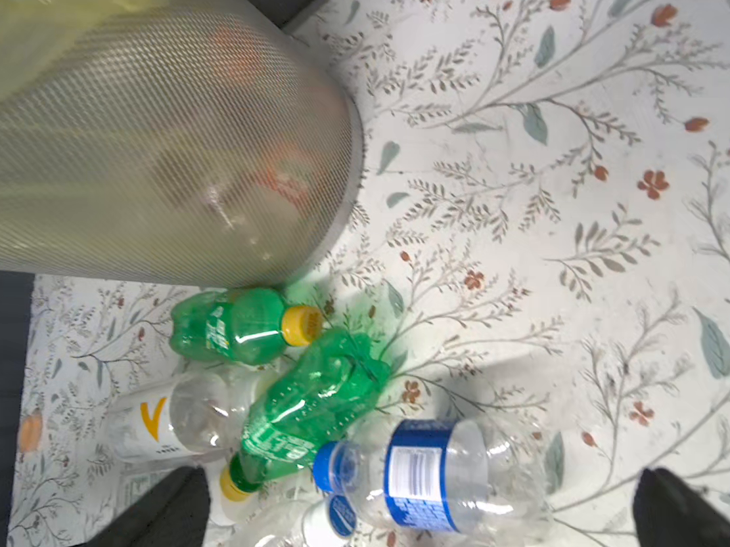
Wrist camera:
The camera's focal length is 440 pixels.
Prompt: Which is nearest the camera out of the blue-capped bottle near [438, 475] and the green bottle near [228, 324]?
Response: The blue-capped bottle.

